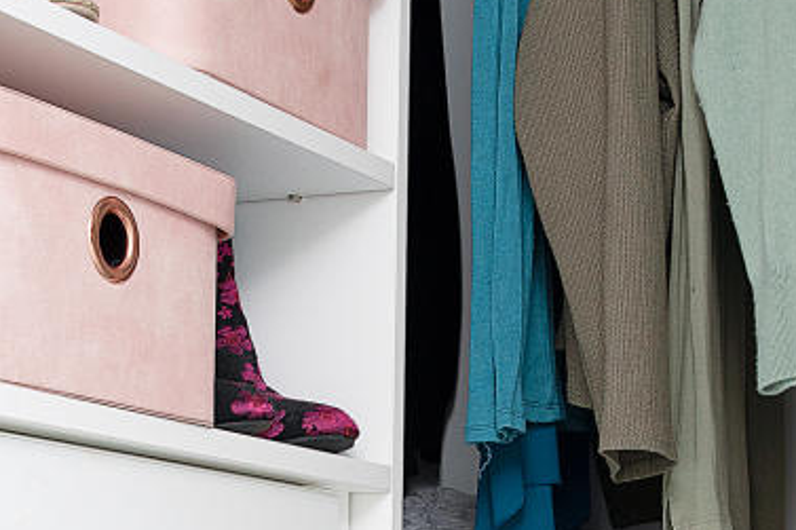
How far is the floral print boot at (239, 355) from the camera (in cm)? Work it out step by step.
Edge pixels: (217, 245), (354, 445)
Physical size ≈ 17.5 cm
Size in the image = √((354 − 217)² + (445 − 245)²) = 242 px
Focal length ≈ 2180 px
Depth = focal length × physical size ÷ size in the image = 2180 × 17.5 ÷ 242 = 157.6 cm
